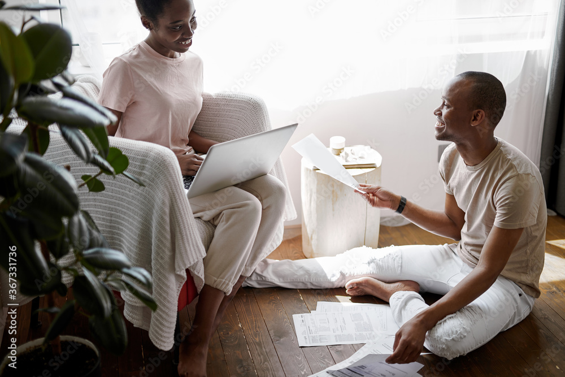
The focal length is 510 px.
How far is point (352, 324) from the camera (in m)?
1.79
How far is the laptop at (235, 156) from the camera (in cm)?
156.5
